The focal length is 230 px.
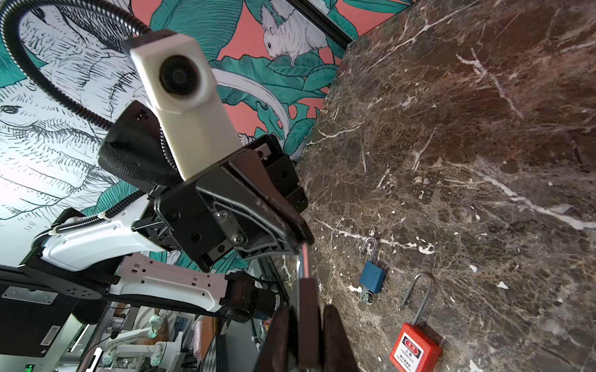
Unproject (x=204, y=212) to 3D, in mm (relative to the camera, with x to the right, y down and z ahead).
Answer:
(-65, 18, 159)

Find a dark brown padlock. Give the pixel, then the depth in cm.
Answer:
(308, 327), 7.5 cm

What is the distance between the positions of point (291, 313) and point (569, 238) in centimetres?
26.0

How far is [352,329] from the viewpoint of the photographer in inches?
13.78

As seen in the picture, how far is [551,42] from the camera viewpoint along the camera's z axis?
0.833 feet

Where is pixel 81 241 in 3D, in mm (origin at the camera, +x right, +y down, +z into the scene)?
(-288, 69, 307)

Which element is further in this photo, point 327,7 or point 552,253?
point 327,7

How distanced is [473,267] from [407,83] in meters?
0.338

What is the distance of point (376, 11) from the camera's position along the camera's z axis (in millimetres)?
630

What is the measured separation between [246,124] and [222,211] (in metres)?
0.654

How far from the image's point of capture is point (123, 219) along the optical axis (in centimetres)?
29.6

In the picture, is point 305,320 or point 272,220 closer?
point 305,320

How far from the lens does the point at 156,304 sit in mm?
436

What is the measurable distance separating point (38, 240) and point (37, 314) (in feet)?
2.097

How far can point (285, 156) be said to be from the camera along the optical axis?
0.624ft

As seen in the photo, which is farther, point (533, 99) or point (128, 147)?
point (533, 99)

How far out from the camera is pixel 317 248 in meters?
0.510

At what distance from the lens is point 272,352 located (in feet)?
0.213

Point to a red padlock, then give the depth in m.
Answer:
(415, 352), 0.243 m
